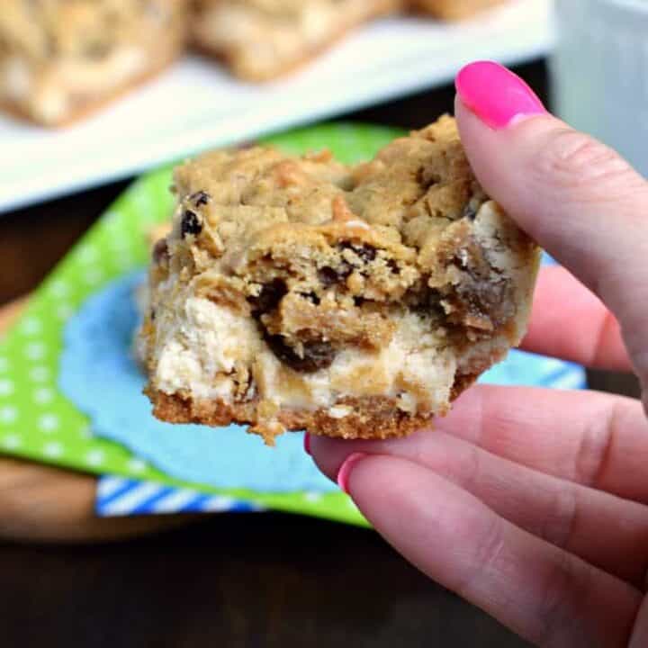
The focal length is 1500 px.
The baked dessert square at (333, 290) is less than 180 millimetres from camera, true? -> No.
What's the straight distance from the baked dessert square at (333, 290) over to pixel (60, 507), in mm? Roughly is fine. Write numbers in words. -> One hundred sixteen millimetres.
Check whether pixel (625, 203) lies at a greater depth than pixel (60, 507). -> No.
